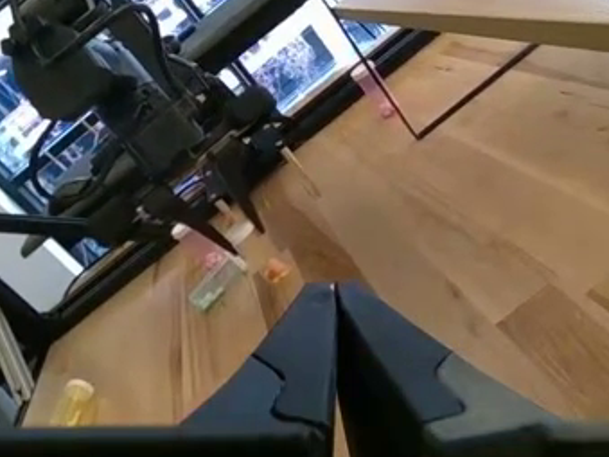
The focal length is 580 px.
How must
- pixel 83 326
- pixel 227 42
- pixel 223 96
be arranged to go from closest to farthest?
pixel 223 96 → pixel 83 326 → pixel 227 42

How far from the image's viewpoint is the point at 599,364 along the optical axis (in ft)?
0.881

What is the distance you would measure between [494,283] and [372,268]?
111 mm

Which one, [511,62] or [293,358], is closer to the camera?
[293,358]

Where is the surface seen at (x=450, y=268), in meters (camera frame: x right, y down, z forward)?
(0.094, 0.026, 0.385)

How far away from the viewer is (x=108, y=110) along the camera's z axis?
438 millimetres

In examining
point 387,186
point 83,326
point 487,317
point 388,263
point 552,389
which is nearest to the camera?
point 552,389

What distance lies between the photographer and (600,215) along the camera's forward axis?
1.106ft

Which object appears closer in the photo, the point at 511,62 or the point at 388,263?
the point at 388,263

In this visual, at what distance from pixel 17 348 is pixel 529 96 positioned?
65.5 centimetres

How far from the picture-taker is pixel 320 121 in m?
0.757

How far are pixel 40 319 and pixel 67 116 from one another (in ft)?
1.529

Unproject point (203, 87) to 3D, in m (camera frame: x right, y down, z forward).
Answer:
(-0.078, -0.110, 0.447)

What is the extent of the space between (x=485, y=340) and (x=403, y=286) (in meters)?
0.089

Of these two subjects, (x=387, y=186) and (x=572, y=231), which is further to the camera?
(x=387, y=186)

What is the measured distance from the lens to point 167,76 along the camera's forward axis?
0.456m

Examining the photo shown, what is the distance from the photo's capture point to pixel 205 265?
64.0cm

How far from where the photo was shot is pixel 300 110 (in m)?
0.776

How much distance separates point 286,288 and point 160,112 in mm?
178

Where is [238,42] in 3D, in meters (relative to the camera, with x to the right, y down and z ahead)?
(-0.123, -0.343, 1.058)

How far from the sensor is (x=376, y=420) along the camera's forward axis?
77 mm

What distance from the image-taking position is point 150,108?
44.3 cm
